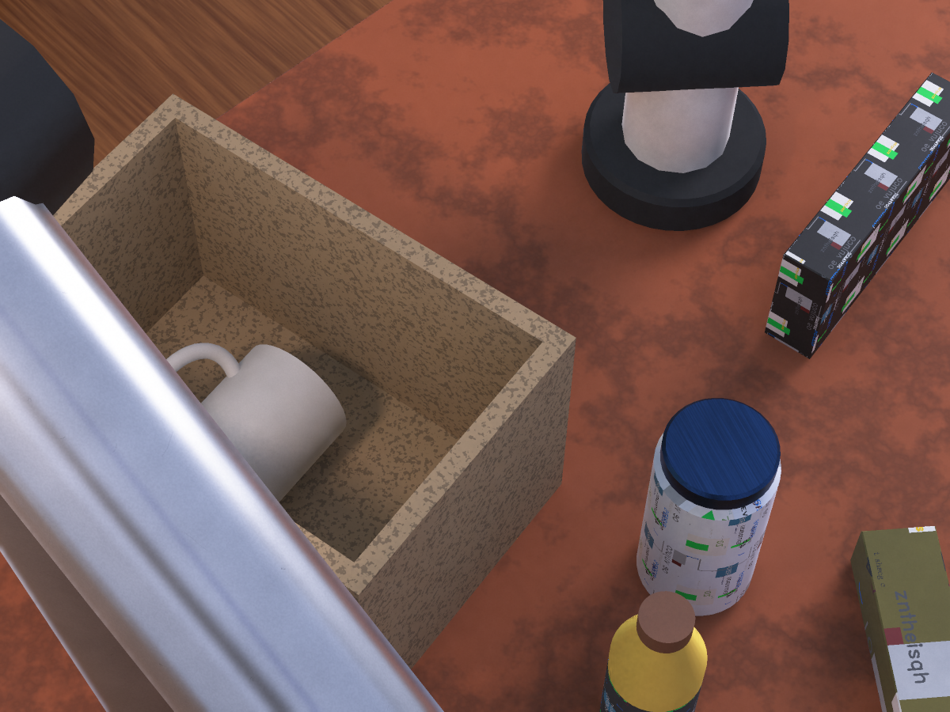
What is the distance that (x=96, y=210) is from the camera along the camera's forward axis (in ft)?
3.920

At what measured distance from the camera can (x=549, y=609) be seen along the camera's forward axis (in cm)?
122.7

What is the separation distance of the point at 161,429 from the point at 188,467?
0.049 ft

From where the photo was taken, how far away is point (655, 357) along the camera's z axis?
132.8 cm

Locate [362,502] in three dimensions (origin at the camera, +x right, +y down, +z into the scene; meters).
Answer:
(-0.071, 0.093, 1.262)

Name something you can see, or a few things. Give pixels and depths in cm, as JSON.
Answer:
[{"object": "box", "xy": [863, 221], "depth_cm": 127.7}]

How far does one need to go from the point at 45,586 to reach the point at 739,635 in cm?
54.8

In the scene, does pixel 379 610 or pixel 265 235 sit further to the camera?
pixel 265 235

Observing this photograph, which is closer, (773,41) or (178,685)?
(178,685)

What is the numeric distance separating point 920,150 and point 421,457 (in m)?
0.383

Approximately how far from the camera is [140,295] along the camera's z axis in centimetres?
129.5

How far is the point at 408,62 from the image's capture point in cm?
146.4

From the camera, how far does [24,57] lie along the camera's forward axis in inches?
25.38

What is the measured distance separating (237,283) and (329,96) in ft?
0.618

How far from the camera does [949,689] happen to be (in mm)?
1158

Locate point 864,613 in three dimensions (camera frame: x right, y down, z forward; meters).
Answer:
(0.238, 0.157, 1.219)

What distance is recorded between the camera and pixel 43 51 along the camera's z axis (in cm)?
231.3

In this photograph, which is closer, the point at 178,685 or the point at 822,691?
the point at 178,685
